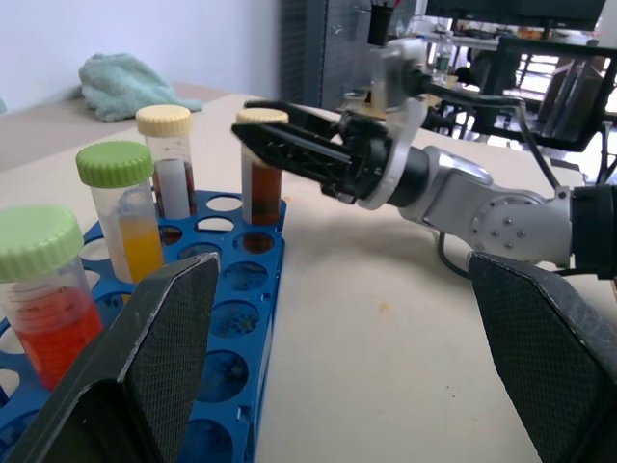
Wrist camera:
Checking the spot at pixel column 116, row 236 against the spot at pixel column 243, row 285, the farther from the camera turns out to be the spot at pixel column 243, row 285.
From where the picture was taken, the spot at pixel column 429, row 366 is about 23.3cm away.
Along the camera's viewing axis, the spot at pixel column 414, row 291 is 29.0cm out.
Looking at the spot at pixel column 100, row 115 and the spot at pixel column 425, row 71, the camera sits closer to the spot at pixel column 425, row 71.
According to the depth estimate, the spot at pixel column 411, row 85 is 23.6cm from the camera.
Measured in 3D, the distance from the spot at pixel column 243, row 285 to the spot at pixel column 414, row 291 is 13.4cm.
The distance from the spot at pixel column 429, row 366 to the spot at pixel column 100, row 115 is 60.2cm.
